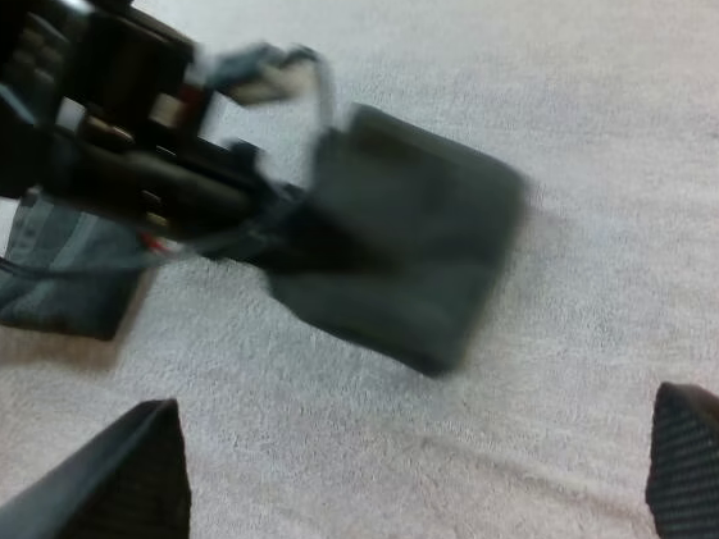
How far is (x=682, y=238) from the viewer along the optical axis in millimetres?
494

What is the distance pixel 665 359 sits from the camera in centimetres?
46.3

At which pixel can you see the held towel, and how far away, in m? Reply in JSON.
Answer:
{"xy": [400, 255], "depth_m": 0.508}

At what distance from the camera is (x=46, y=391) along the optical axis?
2.069 ft

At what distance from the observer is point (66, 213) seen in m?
0.694

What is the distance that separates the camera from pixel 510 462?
1.531ft

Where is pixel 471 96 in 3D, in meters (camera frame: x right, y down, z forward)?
(0.087, -0.135, 0.612)

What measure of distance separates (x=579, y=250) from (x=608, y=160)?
2.83 inches

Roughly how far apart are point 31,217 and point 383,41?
35.0 cm

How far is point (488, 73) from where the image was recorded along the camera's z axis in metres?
0.616

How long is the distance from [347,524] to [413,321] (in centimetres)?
13.3

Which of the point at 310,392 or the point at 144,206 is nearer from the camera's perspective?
the point at 144,206

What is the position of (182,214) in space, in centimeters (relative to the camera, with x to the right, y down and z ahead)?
(-9.8, -3.0, 43.4)

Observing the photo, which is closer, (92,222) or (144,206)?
(144,206)

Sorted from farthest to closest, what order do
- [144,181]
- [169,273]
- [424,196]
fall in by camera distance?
[169,273] → [424,196] → [144,181]

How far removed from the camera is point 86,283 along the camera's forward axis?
2.100 ft

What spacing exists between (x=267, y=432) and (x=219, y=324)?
101 mm

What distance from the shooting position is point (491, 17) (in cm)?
64.3
